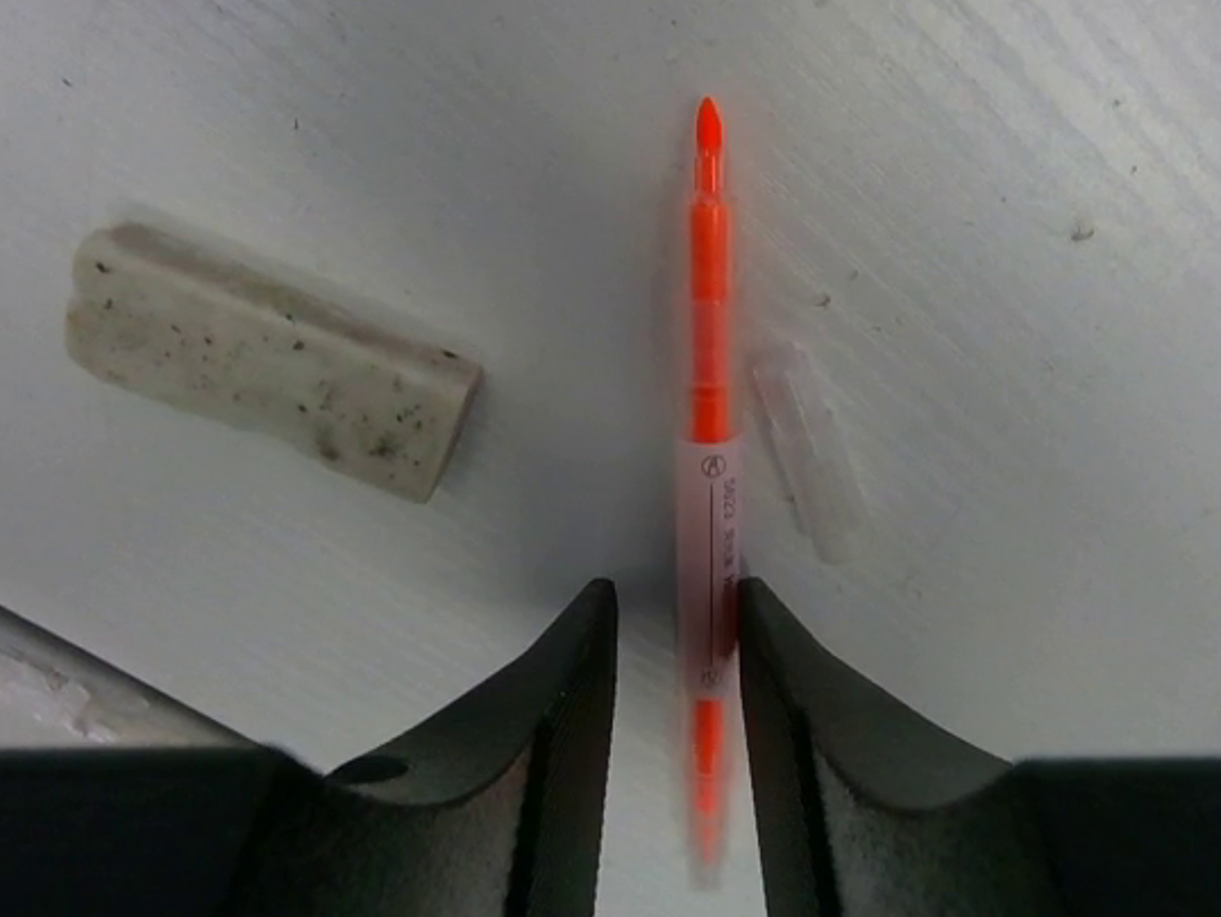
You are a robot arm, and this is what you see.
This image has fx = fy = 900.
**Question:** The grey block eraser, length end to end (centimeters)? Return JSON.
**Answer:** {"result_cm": 5.4}

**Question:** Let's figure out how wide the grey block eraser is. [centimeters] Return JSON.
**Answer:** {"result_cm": 2.2}

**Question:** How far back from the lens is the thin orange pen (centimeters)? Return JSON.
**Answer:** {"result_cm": 12.5}

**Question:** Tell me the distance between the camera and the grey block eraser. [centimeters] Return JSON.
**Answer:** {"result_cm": 12.2}

